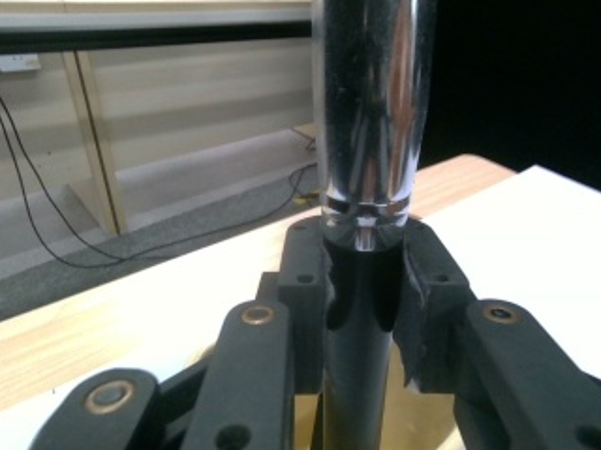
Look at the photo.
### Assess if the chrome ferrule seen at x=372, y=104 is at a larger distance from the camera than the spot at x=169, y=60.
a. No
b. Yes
a

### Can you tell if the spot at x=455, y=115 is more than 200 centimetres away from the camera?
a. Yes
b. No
b

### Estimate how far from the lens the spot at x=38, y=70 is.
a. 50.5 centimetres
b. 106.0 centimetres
b

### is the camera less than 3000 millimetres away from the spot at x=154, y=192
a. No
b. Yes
b

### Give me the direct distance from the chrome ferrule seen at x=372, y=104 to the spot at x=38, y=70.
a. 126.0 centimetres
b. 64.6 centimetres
a

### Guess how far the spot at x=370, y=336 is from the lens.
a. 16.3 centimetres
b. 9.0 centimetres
b

